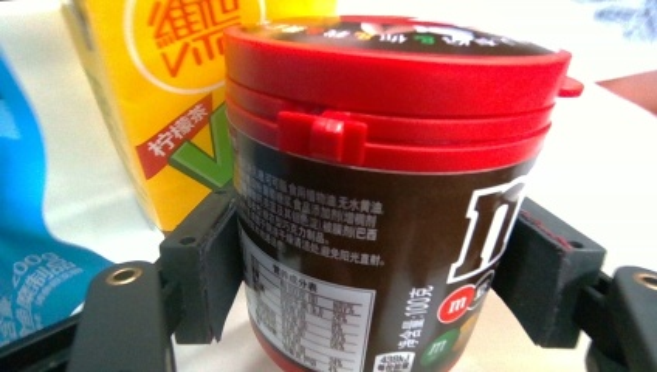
**Is the gap between the camera and pixel 58,140 smaller than 0.06 m? Answer in JSON.**
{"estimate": false}

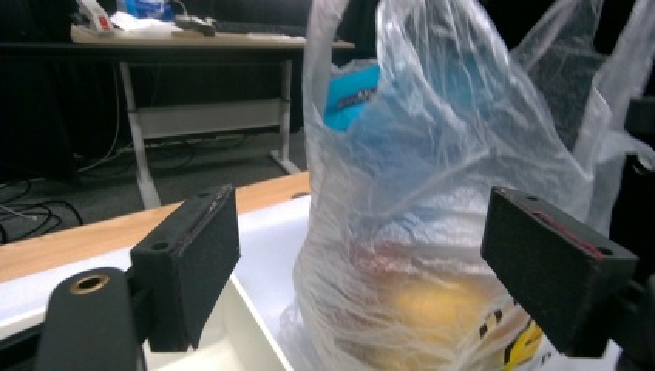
**Is the gap between the camera and pixel 28,246 smaller than 1 m? Answer in JSON.**
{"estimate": true}

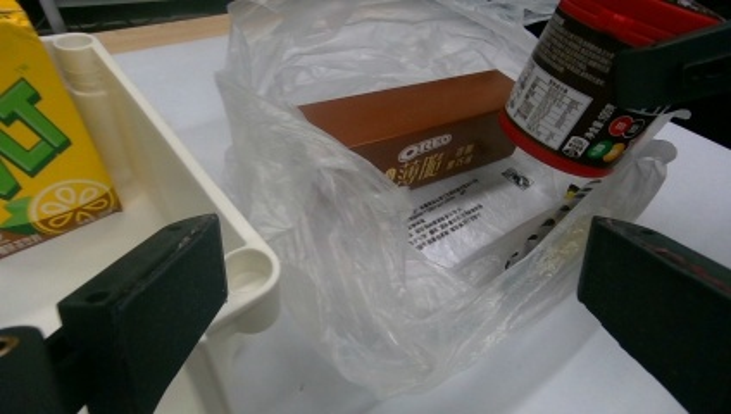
**Is the gap between the camera and pixel 264,54 smaller than 0.1 m? Answer in JSON.**
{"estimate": false}

